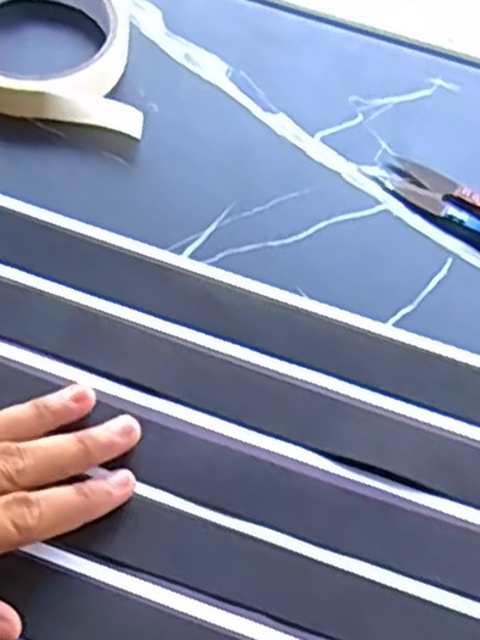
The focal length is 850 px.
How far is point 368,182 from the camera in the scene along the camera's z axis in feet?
1.352

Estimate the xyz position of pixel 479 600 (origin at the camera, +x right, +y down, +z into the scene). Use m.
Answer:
(0.087, 0.102, 0.316)

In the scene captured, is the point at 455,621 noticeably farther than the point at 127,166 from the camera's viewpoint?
No

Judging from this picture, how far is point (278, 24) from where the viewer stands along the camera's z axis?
457 millimetres

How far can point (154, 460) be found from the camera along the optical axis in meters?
0.322

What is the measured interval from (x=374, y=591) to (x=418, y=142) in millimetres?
225

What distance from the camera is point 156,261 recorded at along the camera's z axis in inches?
14.71

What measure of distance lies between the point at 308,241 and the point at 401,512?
129 mm

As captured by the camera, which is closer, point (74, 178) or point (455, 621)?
point (455, 621)

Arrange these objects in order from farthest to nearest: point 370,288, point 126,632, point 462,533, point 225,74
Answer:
point 225,74 > point 370,288 > point 462,533 > point 126,632

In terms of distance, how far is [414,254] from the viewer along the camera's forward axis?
39.4cm

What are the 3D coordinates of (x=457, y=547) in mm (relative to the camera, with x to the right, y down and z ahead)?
(80, 85, 323)

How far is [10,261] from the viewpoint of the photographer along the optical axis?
1.199ft

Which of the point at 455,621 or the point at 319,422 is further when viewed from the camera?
the point at 319,422

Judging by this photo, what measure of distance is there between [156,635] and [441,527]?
114mm

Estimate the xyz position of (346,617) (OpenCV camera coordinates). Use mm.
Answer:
(38, 106, 304)

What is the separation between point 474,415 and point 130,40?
245 mm

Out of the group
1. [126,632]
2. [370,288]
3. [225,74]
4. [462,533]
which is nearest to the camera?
[126,632]

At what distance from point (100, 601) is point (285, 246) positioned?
17.6cm

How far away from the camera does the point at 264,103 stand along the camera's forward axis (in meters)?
0.427

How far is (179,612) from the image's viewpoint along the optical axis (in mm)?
295

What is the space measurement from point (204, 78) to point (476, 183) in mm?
143

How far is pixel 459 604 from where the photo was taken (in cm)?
31.2
